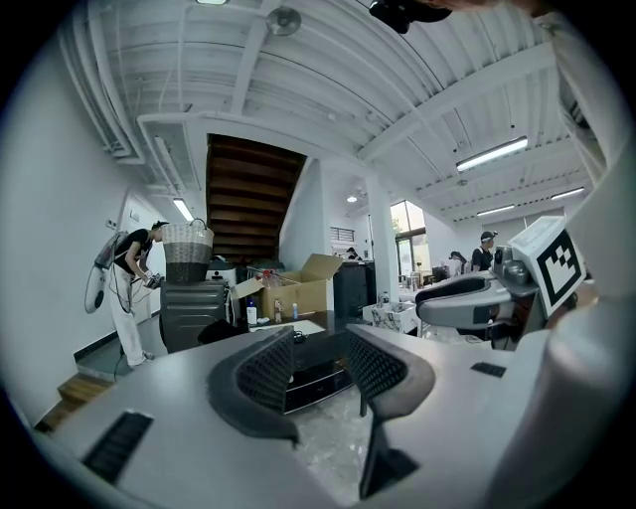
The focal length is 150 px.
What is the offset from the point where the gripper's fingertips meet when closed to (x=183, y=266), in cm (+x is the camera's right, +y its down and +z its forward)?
(-96.0, 3.8, 73.5)

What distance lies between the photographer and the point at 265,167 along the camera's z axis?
6.090ft

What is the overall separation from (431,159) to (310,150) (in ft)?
6.670

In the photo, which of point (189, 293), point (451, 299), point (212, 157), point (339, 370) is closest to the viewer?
point (451, 299)

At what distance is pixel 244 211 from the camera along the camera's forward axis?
227.6cm

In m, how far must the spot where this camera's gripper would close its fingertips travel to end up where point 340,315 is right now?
1.130

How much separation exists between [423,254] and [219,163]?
19.461 ft

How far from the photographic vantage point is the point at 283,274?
1648 millimetres

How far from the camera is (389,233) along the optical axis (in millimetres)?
1943

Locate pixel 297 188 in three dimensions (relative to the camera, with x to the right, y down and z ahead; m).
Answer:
(-0.330, -1.028, 2.224)

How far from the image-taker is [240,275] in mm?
2603

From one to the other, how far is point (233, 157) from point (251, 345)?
2286 mm

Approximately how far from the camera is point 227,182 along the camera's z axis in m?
1.778

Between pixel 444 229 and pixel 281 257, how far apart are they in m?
5.259

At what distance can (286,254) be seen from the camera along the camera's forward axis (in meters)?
2.691

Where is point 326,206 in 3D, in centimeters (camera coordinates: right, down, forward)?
(9.2, -57.4, 175.1)

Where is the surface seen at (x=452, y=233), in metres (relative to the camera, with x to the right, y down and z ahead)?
(4.595, -0.719, 4.131)

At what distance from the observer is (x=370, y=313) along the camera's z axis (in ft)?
4.757

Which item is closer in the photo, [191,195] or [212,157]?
[212,157]

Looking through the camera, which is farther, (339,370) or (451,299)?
(339,370)

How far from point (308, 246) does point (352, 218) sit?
139.12 inches

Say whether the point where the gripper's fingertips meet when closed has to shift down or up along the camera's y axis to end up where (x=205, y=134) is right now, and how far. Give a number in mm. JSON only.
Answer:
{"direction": "up", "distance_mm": 1332}

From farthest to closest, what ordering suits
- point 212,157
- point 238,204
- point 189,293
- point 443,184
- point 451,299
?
point 443,184
point 238,204
point 212,157
point 189,293
point 451,299

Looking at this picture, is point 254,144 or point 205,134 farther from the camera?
point 254,144

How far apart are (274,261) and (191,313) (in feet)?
4.440

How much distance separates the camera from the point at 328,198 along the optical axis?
1.781m

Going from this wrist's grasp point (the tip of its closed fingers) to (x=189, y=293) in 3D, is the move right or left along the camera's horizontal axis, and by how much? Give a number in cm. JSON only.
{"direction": "left", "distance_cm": 97.5}
